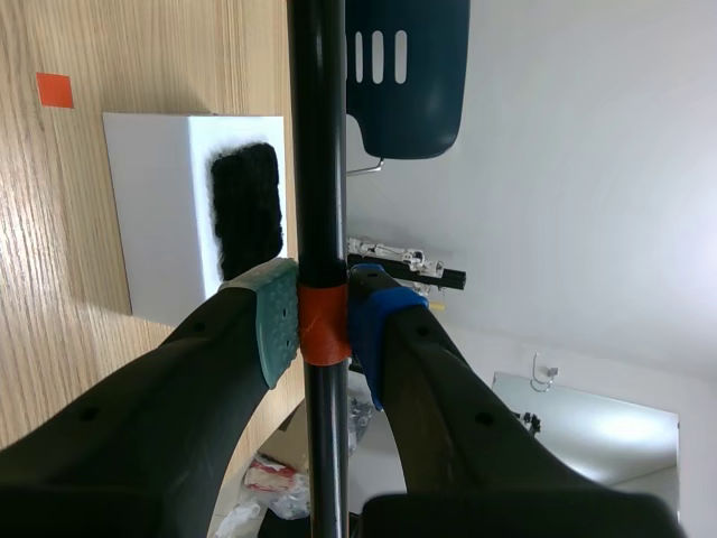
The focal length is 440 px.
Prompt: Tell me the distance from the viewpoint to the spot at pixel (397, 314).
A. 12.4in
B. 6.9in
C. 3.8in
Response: C

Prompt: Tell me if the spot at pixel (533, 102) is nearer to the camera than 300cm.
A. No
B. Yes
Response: B

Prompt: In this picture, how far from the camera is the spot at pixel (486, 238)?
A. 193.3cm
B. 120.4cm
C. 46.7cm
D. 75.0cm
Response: A

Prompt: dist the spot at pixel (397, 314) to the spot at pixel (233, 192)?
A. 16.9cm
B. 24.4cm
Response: B

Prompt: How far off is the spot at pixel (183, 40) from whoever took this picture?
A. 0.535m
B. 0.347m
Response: B

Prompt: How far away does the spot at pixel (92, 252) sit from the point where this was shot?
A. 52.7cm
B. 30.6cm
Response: B

